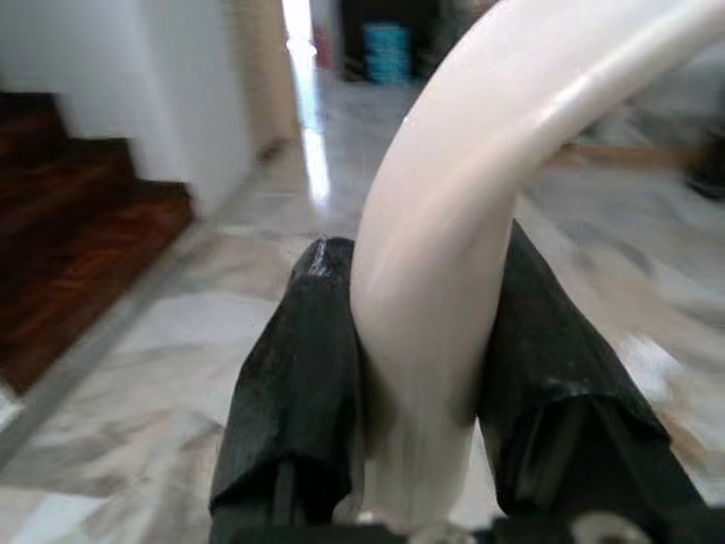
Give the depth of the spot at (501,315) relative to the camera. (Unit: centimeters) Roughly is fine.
Approximately 6 cm.

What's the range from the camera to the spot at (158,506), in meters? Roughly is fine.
Maybe 0.85 m.

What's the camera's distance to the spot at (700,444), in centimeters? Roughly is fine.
The camera is 86 cm from the spot at (700,444).

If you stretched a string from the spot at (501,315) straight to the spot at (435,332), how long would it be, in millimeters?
They're about 11 mm apart.

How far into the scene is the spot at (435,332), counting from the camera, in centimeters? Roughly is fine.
About 6 cm.

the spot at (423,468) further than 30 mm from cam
yes

